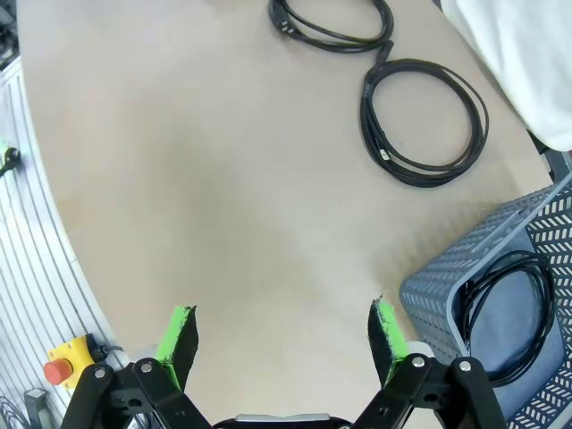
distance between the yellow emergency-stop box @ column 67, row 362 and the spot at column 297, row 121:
481 mm
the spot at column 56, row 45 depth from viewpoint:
348 mm
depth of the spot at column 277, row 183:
339 mm
